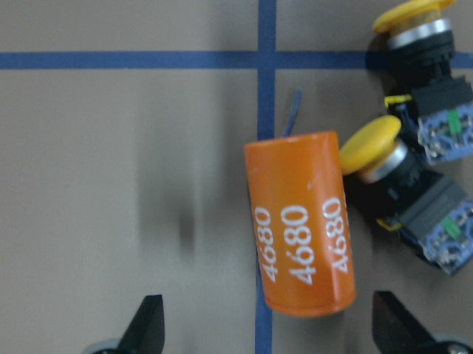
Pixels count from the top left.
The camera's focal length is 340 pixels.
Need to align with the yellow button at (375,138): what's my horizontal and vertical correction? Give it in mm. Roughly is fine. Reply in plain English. Shift it 52 mm right and 76 mm up.
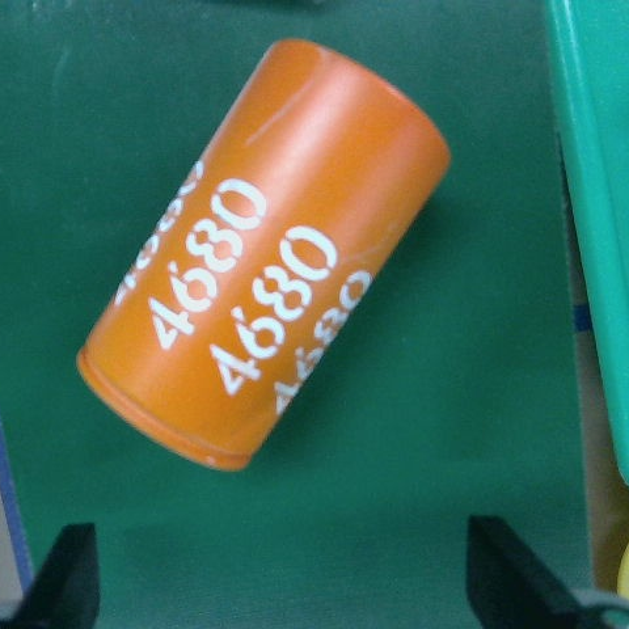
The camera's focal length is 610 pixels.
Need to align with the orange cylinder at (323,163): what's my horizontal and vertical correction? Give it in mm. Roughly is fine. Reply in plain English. Shift it 5 mm right and 90 mm up.
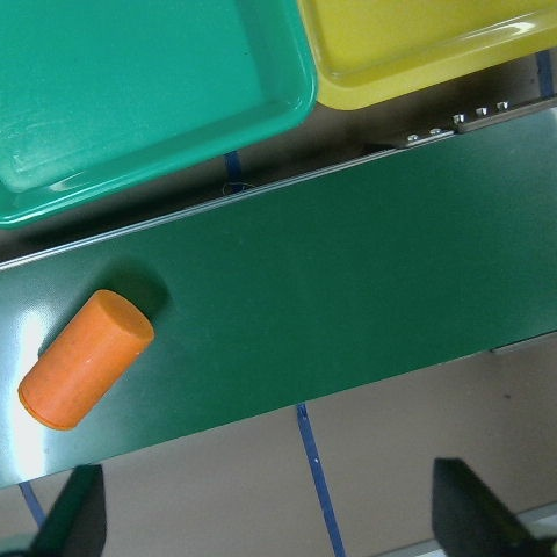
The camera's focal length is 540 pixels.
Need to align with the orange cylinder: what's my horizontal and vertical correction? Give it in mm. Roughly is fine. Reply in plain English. Shift it 82 mm left and 7 mm up.
